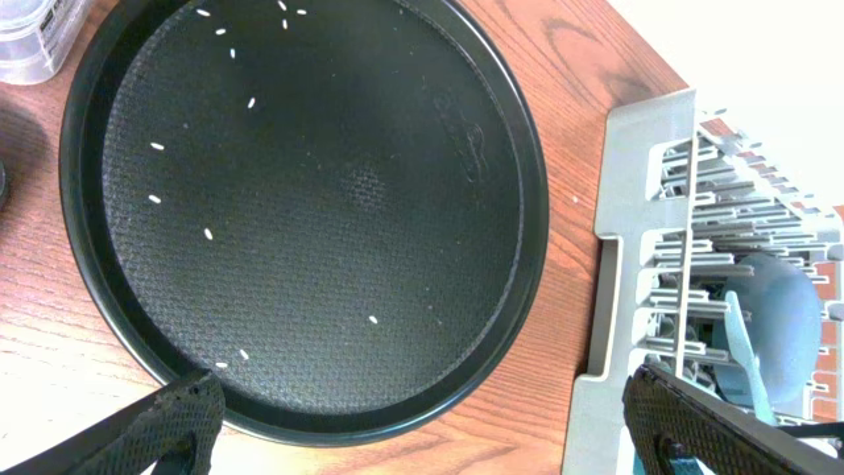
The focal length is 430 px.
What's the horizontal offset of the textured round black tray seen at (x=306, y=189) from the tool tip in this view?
83 mm left.
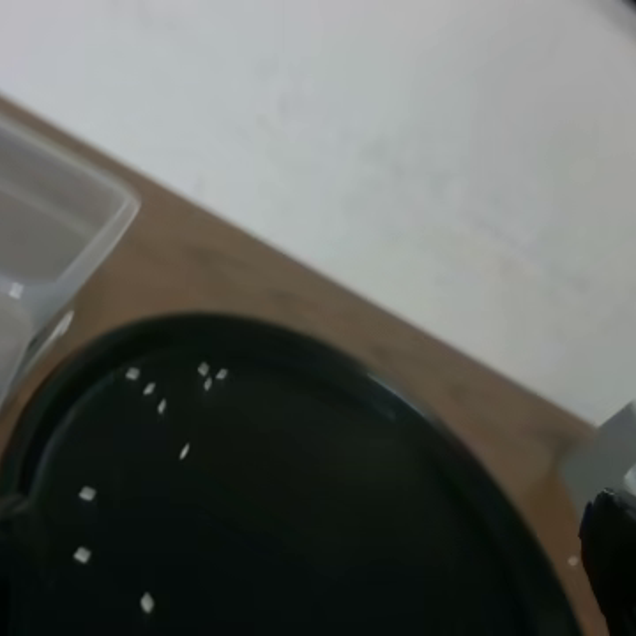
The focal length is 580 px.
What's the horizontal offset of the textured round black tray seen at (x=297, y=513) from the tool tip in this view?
10 mm left.
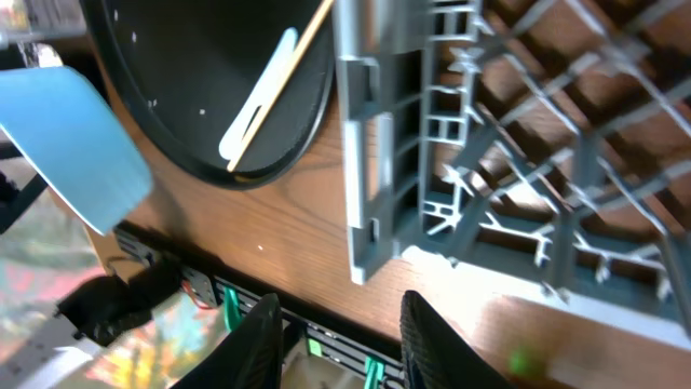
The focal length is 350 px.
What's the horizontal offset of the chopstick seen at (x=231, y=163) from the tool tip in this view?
128 mm left.
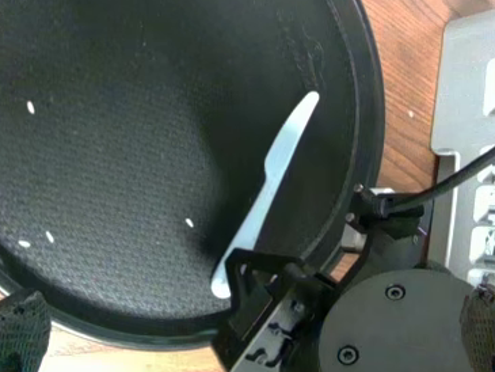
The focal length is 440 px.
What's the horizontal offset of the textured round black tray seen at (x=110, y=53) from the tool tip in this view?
97 mm left.
